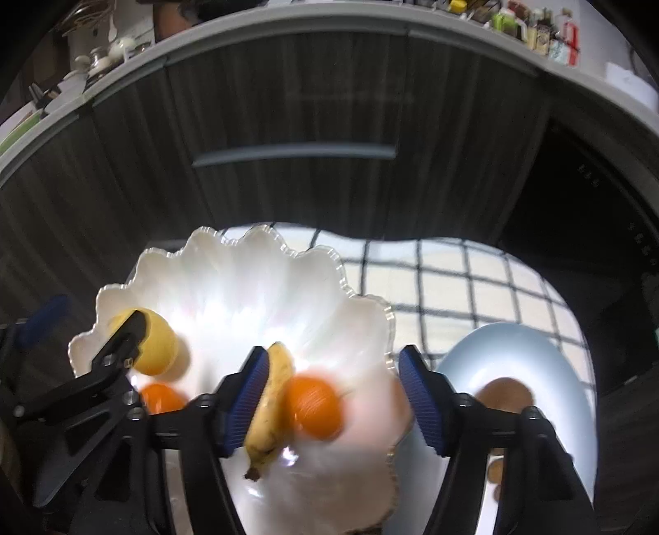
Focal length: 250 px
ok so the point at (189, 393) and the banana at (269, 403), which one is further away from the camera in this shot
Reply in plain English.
The point at (189, 393).
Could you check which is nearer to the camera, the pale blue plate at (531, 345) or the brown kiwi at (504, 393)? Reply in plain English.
Looks like the brown kiwi.
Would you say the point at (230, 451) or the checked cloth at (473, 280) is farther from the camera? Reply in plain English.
I'd go with the checked cloth at (473, 280).
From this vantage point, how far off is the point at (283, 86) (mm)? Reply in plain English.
Its depth is about 463 mm.
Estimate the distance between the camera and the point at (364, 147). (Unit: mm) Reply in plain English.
597 mm, roughly.
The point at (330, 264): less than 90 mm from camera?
No
